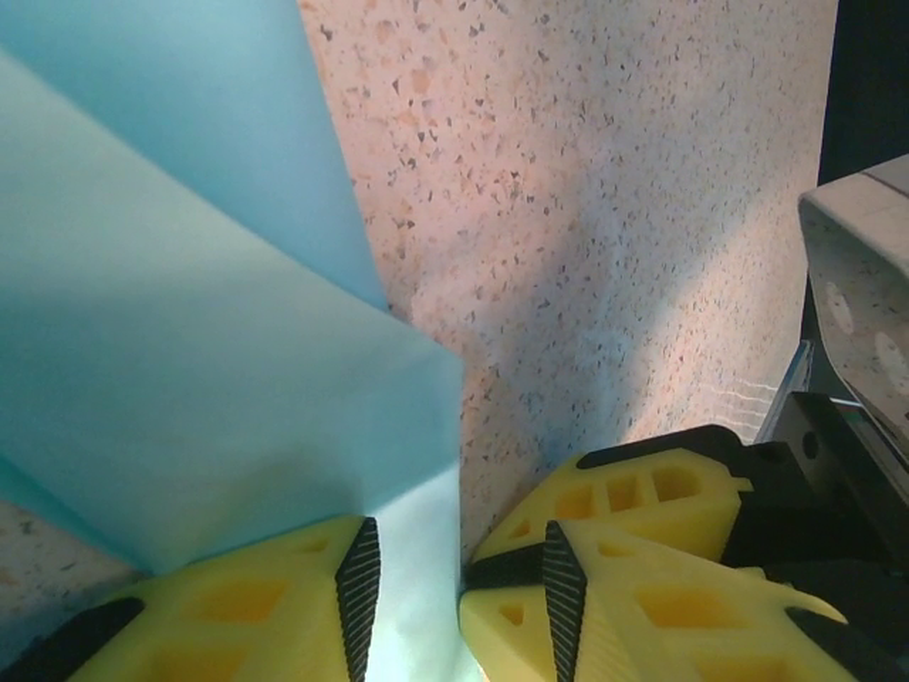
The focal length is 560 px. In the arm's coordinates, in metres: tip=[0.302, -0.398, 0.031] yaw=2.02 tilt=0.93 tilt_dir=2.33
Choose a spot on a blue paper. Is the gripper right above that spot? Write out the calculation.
Blue paper: at (206, 84)
Going straight down, the gripper lands at: (390, 510)
Offset right in the picture ≈ -0.028 m
Offset up in the picture ≈ 0.070 m
Picture right, in the arm's axes = (cos(yaw), sin(yaw)) = (cos(2.02), sin(2.02)) = (-0.434, 0.901)
Picture up, in the arm's axes = (-sin(yaw), cos(yaw)) = (-0.901, -0.434)
Move = offset right × picture right + offset up × picture up = -0.028 × (-0.434, 0.901) + 0.070 × (-0.901, -0.434) = (-0.051, -0.056) m
Target = tip + move = (0.302, -0.398) + (-0.051, -0.056) = (0.251, -0.454) m
Length of the move = √((-0.051)² + (-0.056)²) = 0.076 m
Lined up (within 0.02 m)? 0.076 ≥ 0.02, so no
